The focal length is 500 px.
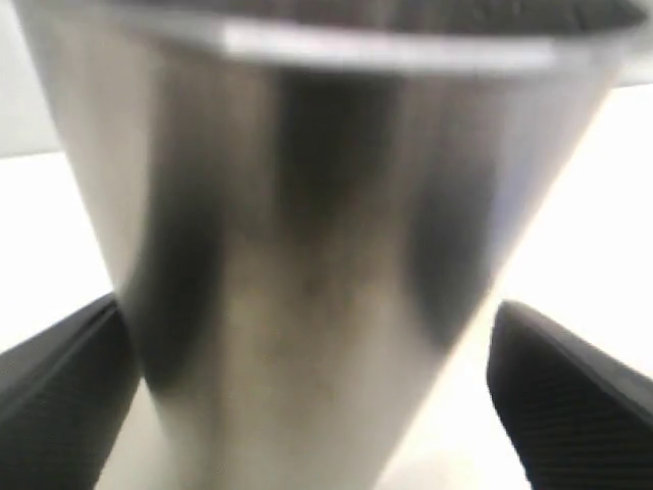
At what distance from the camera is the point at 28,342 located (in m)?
0.089

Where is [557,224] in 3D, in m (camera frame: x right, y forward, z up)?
(0.126, 0.273, -0.001)

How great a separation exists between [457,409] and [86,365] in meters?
0.130

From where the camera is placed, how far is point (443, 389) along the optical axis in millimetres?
183

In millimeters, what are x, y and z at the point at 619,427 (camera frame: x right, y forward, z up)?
(43, 74, -30)

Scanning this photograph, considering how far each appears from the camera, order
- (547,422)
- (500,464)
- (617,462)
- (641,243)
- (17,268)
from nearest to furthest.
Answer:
(617,462) < (547,422) < (500,464) < (17,268) < (641,243)

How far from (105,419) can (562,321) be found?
0.185 meters

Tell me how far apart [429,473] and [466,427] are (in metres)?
0.023

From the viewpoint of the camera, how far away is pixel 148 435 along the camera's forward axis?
16.3 cm

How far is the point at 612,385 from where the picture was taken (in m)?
0.080

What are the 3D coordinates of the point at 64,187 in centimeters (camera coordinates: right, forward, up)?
(-13.4, 26.1, 1.8)

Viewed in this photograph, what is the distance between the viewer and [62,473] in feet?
0.284

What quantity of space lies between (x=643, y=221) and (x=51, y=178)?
1.058ft

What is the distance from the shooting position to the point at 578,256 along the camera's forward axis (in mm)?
252

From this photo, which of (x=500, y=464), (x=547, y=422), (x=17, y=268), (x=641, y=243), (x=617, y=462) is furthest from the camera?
(x=641, y=243)

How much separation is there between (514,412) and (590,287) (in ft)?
0.496

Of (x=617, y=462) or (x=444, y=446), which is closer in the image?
(x=617, y=462)

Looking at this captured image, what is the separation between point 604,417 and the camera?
0.256 feet

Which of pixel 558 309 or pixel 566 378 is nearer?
pixel 566 378

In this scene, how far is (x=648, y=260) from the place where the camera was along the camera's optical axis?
25.4 cm

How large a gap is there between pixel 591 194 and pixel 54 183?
30.1 cm

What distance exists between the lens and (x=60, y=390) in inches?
3.34
